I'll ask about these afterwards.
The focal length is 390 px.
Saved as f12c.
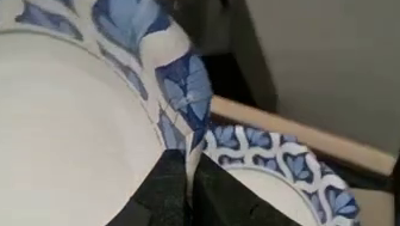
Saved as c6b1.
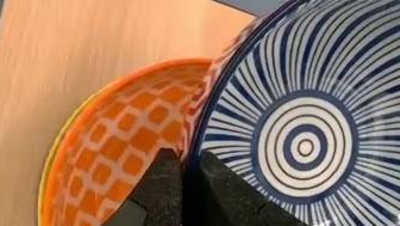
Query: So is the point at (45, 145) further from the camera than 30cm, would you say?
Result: no
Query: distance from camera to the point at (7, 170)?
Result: Roughly 19.3cm.
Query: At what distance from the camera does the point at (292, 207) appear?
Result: Around 14.8cm.
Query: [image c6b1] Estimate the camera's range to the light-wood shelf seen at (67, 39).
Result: 21.6cm, roughly.
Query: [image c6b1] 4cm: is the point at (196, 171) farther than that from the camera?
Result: yes
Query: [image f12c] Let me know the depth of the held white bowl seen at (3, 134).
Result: The held white bowl seen at (3, 134) sits about 14.7cm away.
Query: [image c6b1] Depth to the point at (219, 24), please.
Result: Estimated at 27.3cm.
